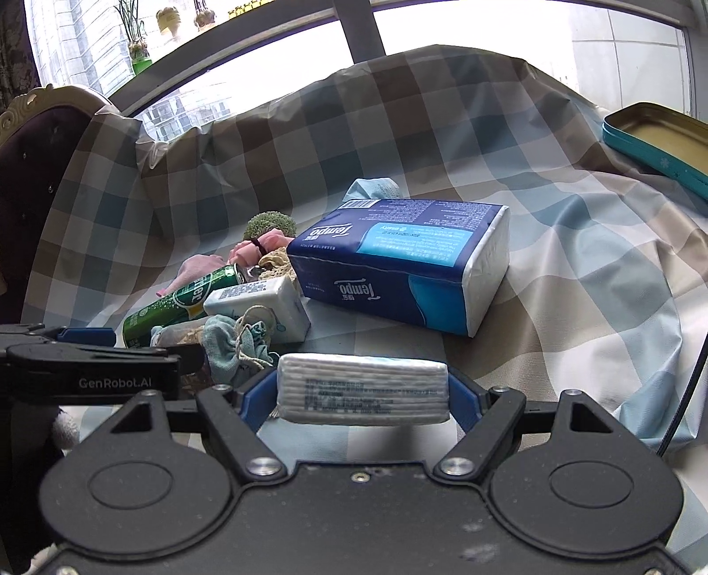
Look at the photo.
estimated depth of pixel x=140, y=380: 12.6 centimetres
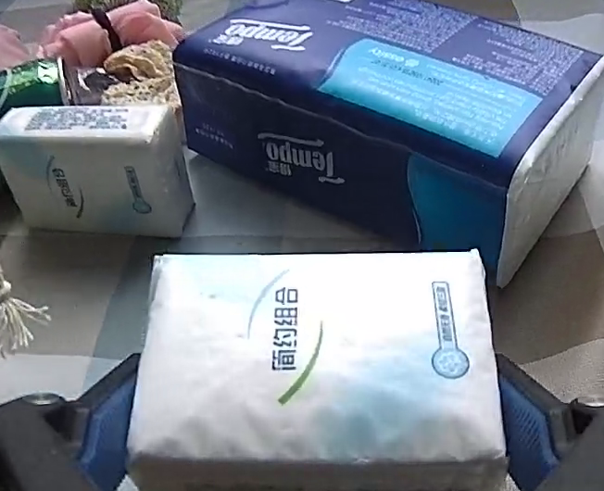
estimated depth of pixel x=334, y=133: 24.5 centimetres
